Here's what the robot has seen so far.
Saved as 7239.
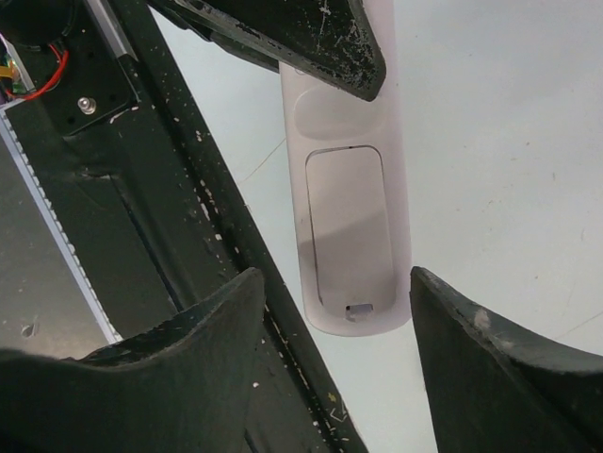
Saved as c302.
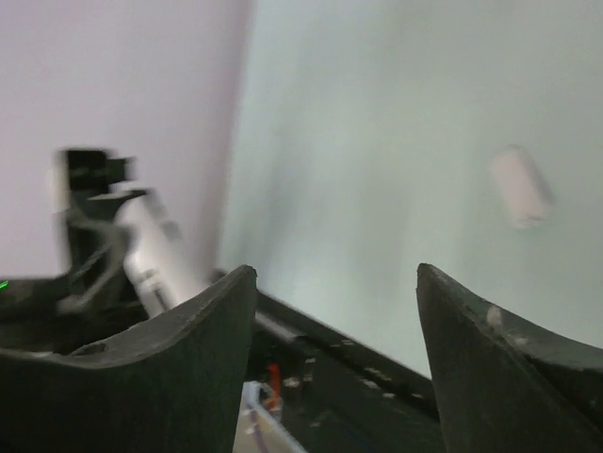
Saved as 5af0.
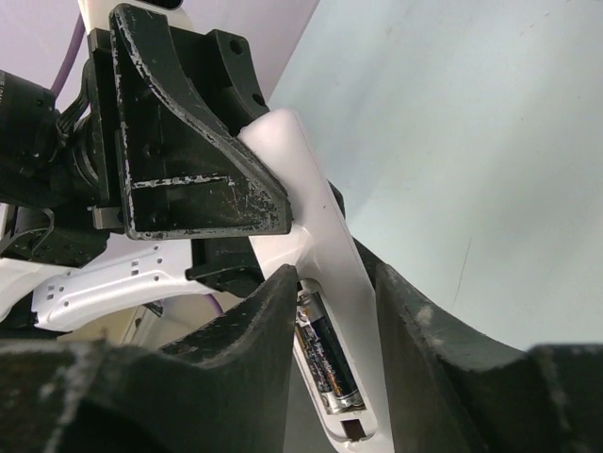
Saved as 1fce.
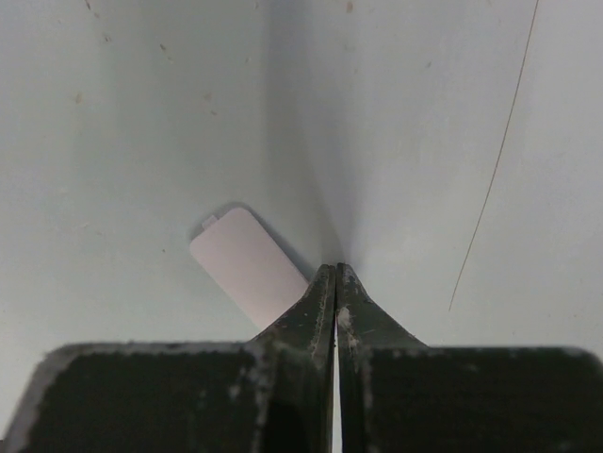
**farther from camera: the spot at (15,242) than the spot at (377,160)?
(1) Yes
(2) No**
1

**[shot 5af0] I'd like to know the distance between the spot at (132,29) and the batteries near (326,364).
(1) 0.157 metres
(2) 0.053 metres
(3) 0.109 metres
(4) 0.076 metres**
1

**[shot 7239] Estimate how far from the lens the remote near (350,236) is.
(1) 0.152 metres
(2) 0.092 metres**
1

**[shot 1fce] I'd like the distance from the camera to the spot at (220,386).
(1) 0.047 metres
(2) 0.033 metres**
2

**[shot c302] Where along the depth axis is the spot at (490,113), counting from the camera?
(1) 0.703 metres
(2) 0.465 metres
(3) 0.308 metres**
3

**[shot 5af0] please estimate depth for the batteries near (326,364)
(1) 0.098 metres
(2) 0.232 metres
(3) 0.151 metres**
3

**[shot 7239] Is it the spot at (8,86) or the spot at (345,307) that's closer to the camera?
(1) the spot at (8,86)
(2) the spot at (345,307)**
2

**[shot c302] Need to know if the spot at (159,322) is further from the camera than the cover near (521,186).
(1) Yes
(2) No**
2

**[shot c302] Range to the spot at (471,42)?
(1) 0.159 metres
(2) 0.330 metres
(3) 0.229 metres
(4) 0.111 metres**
2

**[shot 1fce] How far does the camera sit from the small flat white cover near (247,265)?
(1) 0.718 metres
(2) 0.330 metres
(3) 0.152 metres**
3

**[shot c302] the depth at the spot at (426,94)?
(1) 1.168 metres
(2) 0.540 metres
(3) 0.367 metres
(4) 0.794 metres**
3

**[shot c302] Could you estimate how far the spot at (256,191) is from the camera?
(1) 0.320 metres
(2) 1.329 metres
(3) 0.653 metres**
3

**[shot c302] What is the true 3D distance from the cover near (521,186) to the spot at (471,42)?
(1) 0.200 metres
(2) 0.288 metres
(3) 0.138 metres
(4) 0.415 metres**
3

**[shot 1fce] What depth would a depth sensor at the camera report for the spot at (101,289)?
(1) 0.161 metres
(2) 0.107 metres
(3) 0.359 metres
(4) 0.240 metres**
1

